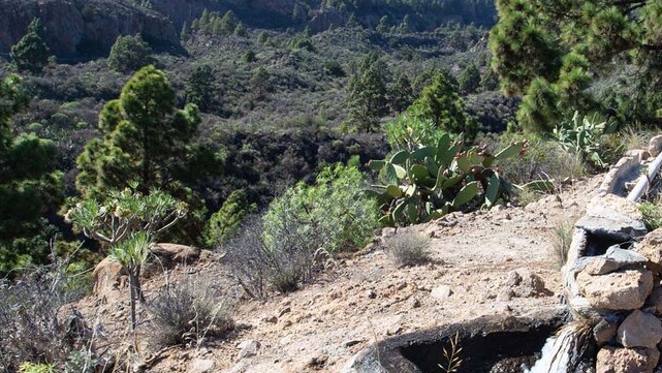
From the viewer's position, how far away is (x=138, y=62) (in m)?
55.4

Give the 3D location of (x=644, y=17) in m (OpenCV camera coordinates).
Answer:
(5.39, -2.95, 11.61)

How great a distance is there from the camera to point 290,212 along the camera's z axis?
7.26 m

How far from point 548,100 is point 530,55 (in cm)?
97

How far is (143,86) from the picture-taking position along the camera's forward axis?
2097 cm

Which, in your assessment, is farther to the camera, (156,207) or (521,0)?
(521,0)

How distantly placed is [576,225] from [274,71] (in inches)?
2058

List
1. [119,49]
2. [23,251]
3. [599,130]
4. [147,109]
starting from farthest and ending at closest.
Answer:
[119,49] > [147,109] > [23,251] > [599,130]

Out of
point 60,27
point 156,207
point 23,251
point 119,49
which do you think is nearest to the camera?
point 156,207

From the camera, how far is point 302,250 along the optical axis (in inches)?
247

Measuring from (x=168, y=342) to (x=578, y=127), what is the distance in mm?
6916

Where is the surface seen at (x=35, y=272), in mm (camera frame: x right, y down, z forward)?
(-2297, 700, 6367)

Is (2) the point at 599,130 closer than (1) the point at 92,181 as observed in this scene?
Yes

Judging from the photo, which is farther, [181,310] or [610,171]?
[610,171]

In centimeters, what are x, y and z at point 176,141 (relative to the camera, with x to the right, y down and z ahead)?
(-420, -127, 2172)

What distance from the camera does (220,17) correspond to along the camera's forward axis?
8067 centimetres

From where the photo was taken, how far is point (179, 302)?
17.1 ft

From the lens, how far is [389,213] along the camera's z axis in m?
8.47

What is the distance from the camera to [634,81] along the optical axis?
41.5ft

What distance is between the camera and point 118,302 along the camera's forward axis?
22.0 feet

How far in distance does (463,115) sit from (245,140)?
32.9 feet

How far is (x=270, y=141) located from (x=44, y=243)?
18.3 metres

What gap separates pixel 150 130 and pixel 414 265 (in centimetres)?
1629
